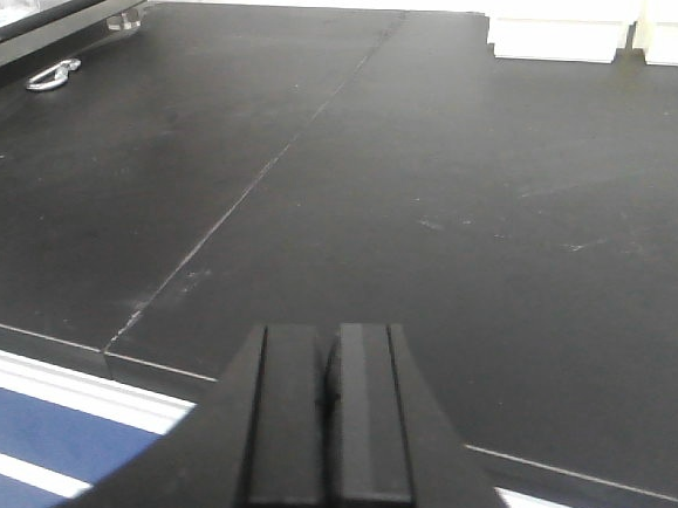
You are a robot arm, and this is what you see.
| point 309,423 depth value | 86 millimeters |
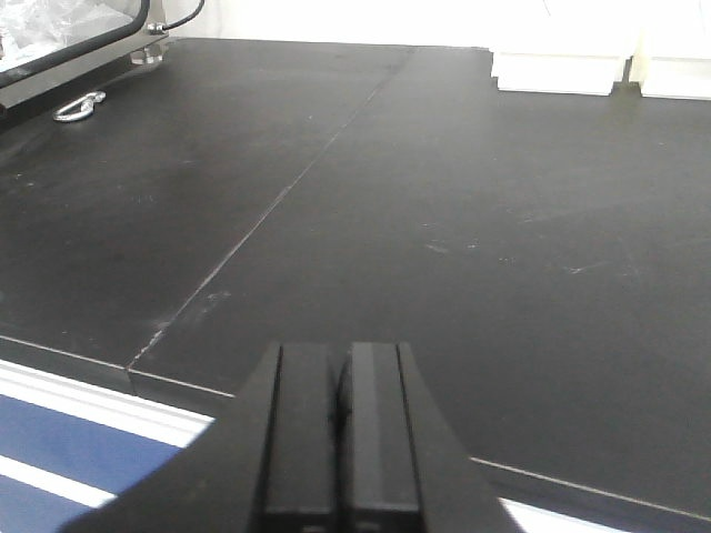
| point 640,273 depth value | 368 millimeters |
